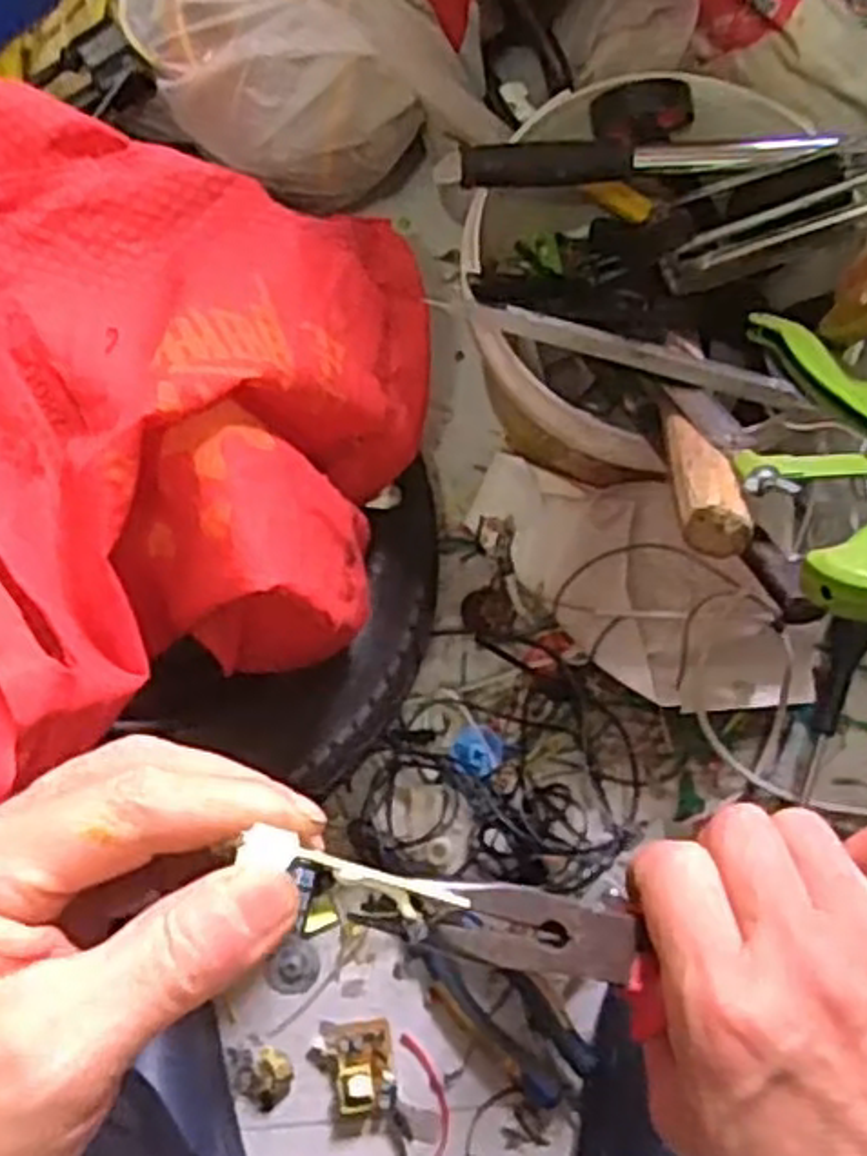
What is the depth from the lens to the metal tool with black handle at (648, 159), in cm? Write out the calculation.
Edge pixels: (460, 160), (839, 147)
Real size parallel to the image plane: about 21.2 cm
Apparent size = sqrt((839 - 460)^2 + (160 - 147)^2) = 379 px
Focal length: about 1090 px
Distance from the camera = focal length * real size / apparent size = 1090 * 21.2 / 379 = 61.0 cm
